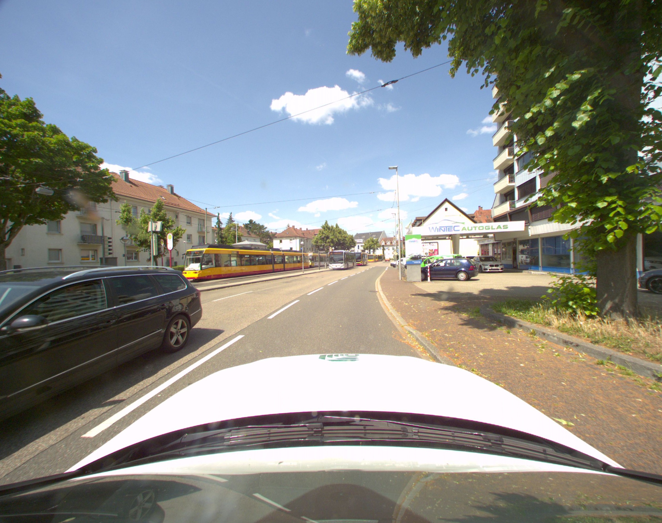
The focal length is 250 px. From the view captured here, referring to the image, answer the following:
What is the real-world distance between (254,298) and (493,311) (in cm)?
838

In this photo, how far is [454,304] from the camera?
786 cm

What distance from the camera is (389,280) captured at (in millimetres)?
17884

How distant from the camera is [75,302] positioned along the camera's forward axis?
3372 millimetres

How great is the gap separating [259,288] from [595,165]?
13.7 m

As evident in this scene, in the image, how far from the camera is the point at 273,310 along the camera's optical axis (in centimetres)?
787

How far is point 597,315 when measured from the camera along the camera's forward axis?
434 cm

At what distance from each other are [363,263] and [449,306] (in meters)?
51.8

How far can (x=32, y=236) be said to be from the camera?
2319cm

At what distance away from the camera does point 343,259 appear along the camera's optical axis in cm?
3768

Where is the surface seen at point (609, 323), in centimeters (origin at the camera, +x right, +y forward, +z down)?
(448, 405, 102)

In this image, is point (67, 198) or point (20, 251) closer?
point (67, 198)

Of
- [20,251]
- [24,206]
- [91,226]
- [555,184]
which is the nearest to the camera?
[555,184]

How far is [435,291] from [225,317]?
8747 mm

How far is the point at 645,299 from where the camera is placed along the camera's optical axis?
7.55 metres

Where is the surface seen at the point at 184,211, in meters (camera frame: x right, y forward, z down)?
(-24.37, 39.87, -7.72)

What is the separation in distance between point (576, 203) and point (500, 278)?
14729 mm

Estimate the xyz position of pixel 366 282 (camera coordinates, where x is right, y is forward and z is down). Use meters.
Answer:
(2.15, 17.42, 1.58)

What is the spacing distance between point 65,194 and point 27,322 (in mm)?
20853

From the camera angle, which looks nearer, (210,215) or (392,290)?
(392,290)

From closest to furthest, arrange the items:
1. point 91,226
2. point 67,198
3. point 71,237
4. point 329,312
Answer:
point 329,312 → point 67,198 → point 71,237 → point 91,226

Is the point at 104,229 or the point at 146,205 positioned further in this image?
the point at 146,205

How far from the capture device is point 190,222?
41.5m
